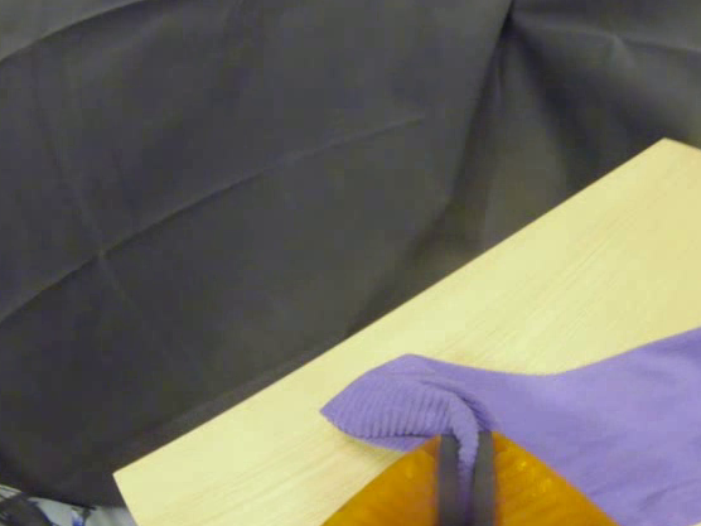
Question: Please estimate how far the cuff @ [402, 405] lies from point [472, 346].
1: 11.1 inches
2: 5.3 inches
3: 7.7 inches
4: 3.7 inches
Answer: 4

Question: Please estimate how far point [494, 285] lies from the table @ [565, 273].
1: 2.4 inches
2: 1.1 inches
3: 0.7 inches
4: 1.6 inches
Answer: 1

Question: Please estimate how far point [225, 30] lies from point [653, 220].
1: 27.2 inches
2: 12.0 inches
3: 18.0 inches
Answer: 1

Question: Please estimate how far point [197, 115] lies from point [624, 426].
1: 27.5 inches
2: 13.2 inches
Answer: 1

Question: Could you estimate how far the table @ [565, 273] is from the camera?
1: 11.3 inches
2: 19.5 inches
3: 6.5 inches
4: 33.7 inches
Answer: 1

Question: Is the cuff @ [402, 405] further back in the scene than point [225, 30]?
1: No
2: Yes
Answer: 1

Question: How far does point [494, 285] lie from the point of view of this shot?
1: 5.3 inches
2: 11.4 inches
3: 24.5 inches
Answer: 2

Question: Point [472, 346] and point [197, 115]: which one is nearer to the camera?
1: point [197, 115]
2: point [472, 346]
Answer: 2

